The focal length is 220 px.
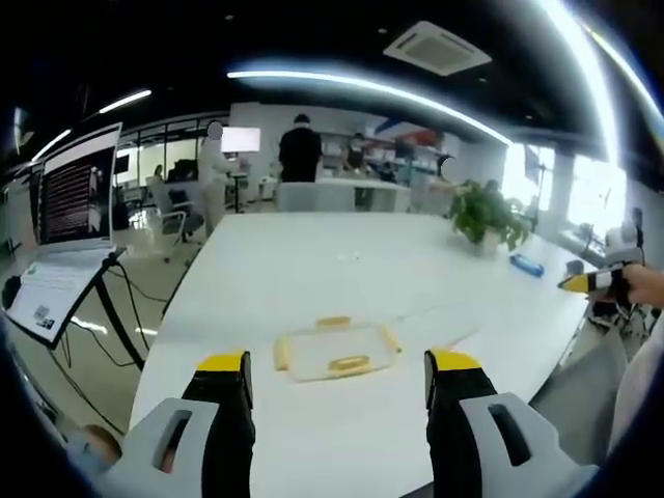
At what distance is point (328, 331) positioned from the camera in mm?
384

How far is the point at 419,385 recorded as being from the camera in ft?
0.897

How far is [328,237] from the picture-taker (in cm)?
85.0

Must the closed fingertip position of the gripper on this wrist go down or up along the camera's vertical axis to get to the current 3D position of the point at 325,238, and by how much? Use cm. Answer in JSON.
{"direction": "up", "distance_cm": 9.3}

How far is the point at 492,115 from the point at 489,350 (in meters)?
5.286

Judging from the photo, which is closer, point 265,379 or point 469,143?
point 265,379

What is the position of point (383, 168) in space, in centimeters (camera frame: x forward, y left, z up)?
(473.8, -101.7, 183.7)

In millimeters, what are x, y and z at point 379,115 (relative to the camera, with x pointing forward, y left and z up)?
(4430, -946, 3118)

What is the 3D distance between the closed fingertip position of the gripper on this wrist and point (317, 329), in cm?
28.1

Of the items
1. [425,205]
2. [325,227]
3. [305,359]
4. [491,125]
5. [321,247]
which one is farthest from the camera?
[491,125]

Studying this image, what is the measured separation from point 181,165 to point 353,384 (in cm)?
506.4

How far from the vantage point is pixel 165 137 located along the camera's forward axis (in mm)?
3563

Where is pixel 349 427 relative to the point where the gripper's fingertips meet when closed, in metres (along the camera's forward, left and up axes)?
(0.087, -0.016, -0.174)

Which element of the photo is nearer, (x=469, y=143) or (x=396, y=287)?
(x=396, y=287)

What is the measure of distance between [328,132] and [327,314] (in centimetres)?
494.9

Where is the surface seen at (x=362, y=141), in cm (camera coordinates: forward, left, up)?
(435.9, -51.6, 232.1)

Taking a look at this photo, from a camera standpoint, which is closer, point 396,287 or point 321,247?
point 396,287

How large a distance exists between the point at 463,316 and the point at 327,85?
4.919 metres

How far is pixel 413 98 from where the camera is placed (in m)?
3.254

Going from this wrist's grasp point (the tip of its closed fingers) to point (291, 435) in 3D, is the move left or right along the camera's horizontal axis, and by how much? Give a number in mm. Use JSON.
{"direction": "left", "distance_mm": 55}

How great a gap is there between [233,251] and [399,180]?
4489 mm

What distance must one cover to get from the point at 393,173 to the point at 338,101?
2081mm

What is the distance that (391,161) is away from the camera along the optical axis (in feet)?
15.754

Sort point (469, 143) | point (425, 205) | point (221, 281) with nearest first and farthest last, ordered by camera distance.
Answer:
point (221, 281) < point (425, 205) < point (469, 143)

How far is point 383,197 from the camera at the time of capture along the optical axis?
139.10 inches

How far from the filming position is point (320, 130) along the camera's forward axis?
4.471 meters

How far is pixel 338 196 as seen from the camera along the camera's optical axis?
4.118 feet
